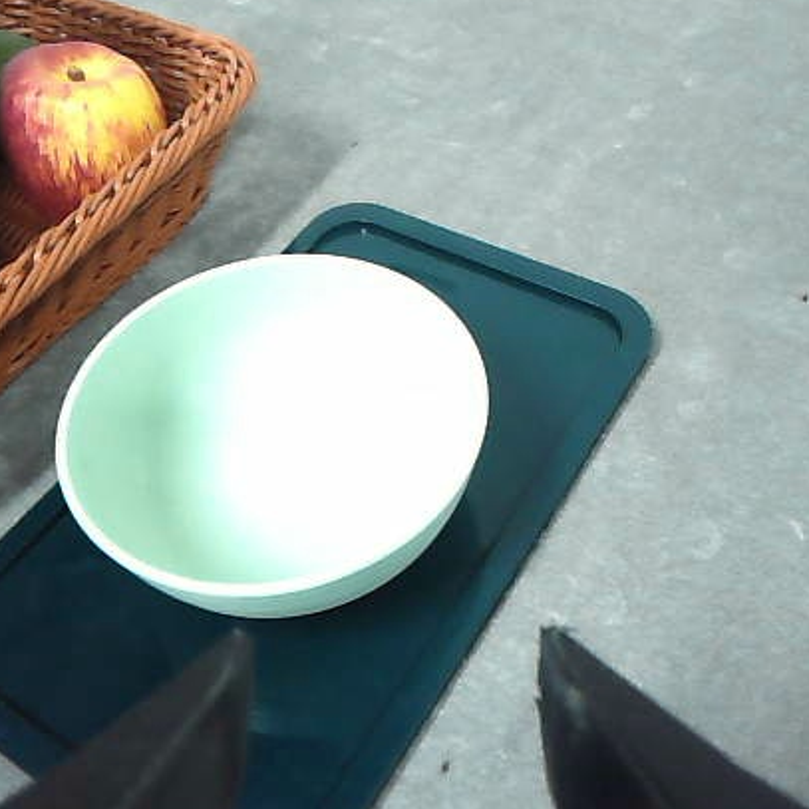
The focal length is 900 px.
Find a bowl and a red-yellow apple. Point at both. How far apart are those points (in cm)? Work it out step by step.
Bowl: pixel (269, 436), depth ≈ 33.7 cm
Red-yellow apple: pixel (80, 108), depth ≈ 36.1 cm
Difference in the image plane ≈ 15.3 cm
Depth difference = 36.1 − 33.7 = 2.4 cm
Total distance = √(difference in the image plane² + depth difference²) = √(15.3² + 2.4²) = 15.5 cm
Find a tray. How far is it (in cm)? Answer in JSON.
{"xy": [48, 637], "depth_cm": 30.4}
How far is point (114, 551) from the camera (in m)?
0.257
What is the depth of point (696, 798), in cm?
8.1
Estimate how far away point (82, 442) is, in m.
0.287
